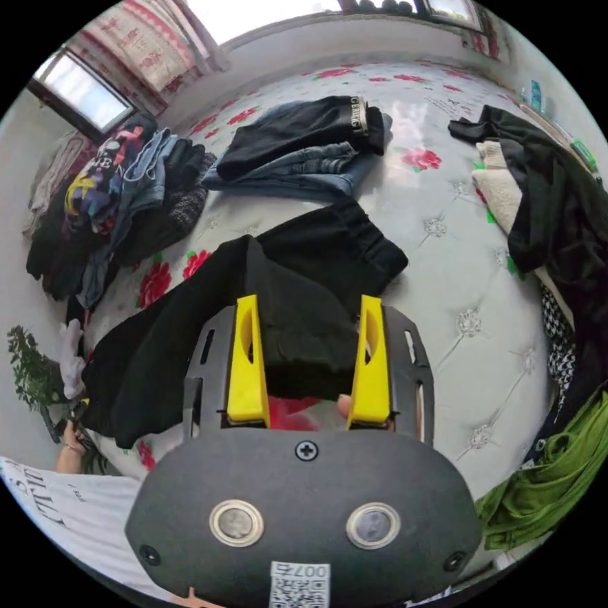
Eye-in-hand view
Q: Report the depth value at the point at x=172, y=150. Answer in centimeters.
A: It's roughly 30.1 centimeters from the lens.
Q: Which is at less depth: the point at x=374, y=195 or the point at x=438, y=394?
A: The point at x=438, y=394, by the look of it.
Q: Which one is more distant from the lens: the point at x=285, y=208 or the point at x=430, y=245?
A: The point at x=285, y=208 lies farther out.
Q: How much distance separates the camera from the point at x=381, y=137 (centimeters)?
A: 24.2 centimeters.
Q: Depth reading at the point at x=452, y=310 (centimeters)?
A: Close to 19.1 centimeters.
